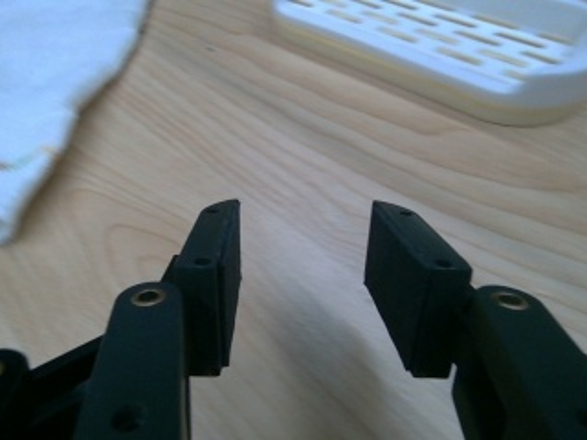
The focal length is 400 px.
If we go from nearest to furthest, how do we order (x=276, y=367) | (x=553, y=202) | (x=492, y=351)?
(x=492, y=351)
(x=276, y=367)
(x=553, y=202)

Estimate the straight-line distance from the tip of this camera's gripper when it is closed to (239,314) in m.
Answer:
0.033

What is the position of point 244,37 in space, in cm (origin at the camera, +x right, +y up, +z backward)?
(-2.8, 10.3, -22.4)

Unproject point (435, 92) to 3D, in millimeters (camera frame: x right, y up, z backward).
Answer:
(63, 57, -180)

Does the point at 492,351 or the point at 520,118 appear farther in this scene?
the point at 520,118

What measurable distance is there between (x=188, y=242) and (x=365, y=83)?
0.468 ft

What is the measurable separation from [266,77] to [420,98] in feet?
0.246

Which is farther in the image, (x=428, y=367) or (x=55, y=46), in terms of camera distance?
(x=55, y=46)

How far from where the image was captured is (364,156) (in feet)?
0.544

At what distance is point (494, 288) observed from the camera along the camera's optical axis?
0.249ft

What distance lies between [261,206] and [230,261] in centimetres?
6.8

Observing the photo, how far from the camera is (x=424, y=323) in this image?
0.078 meters

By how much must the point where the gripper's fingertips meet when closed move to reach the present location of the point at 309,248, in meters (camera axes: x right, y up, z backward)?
(0.003, -0.001, -0.028)

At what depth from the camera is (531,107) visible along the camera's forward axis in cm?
16.2

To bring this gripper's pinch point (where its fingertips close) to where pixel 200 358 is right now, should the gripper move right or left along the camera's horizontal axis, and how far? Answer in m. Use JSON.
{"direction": "left", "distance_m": 0.021}

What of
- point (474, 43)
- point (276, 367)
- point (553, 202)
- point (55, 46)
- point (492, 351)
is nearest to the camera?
point (492, 351)

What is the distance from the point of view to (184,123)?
18.3cm

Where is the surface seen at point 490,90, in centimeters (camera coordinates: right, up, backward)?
(7.9, 5.2, -16.4)

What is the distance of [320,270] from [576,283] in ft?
0.265

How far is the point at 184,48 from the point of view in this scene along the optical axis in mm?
221

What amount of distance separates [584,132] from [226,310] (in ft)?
0.549

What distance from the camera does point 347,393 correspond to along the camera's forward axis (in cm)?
11.3

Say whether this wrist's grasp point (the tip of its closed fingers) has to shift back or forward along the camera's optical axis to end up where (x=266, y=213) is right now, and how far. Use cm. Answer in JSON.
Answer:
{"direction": "forward", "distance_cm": 3.8}

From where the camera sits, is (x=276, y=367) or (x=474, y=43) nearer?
(x=276, y=367)

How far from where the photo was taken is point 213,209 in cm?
10.1

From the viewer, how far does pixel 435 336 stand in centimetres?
8.0
